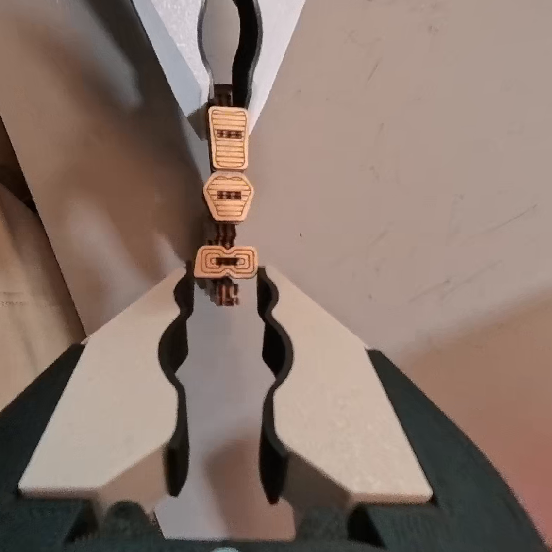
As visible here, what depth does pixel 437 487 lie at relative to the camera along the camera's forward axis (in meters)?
0.066

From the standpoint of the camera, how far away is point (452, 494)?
0.212ft

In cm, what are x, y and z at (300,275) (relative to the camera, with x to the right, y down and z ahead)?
(1.1, 0.1, 19.9)

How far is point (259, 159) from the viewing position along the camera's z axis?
195 millimetres

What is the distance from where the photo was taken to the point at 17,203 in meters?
0.235

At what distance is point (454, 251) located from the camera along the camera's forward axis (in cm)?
22.8

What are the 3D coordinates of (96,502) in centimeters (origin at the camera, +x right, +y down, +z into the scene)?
(-2.9, 3.7, 5.7)

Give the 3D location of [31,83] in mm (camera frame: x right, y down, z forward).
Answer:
(-107, -82, 163)

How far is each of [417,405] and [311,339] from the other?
2.8 centimetres

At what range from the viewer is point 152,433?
68 millimetres

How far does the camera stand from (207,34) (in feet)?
0.625

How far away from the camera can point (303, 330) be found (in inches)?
3.95

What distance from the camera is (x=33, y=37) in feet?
0.540
